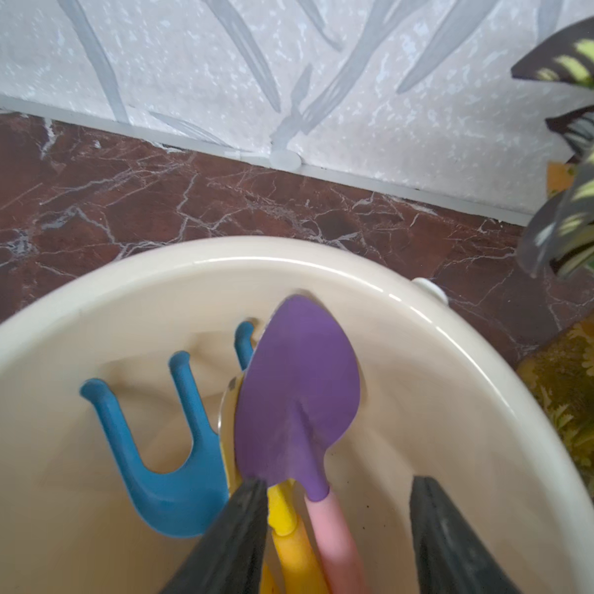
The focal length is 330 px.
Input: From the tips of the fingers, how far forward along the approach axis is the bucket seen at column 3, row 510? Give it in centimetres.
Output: 1.3 cm
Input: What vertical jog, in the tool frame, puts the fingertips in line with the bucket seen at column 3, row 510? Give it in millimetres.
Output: down: 30 mm
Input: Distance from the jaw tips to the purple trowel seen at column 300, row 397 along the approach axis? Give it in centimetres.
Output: 6.0 cm
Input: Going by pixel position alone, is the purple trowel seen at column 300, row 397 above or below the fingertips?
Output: above
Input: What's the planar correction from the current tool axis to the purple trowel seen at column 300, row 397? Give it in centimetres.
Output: left: 1.8 cm; down: 2.2 cm
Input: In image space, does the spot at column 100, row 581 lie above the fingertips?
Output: no
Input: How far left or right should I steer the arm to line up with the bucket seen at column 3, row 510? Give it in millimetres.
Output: left: 122 mm
